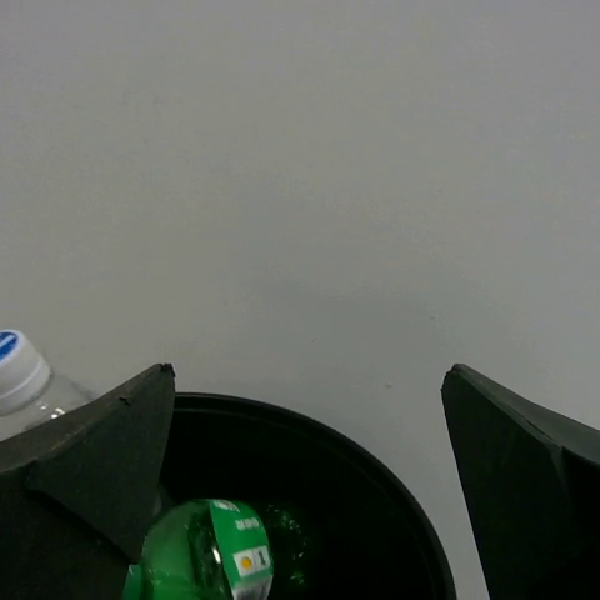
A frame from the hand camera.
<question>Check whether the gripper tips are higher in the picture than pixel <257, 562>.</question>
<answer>yes</answer>
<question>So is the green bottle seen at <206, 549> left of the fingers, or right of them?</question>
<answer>left</answer>
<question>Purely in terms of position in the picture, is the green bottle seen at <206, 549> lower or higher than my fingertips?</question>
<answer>lower</answer>
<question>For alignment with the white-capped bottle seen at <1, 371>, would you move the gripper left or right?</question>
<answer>left</answer>
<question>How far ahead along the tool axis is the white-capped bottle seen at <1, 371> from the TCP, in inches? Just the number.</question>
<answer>1.1</answer>
